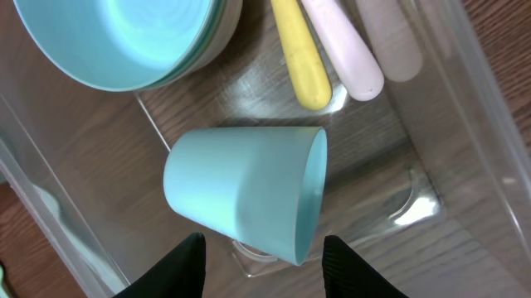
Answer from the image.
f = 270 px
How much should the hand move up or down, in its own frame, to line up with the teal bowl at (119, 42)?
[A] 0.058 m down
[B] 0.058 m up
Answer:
[B]
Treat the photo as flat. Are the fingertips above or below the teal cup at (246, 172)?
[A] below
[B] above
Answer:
[A]
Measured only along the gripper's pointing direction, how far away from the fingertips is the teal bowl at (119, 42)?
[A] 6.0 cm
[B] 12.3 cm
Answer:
[B]
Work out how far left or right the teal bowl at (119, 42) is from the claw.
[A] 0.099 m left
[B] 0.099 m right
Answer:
[A]
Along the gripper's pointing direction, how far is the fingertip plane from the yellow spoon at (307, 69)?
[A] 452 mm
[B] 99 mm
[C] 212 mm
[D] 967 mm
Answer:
[B]
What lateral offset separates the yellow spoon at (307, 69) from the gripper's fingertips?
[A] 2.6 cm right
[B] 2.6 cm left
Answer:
[A]
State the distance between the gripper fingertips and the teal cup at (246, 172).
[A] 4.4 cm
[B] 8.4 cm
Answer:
[A]
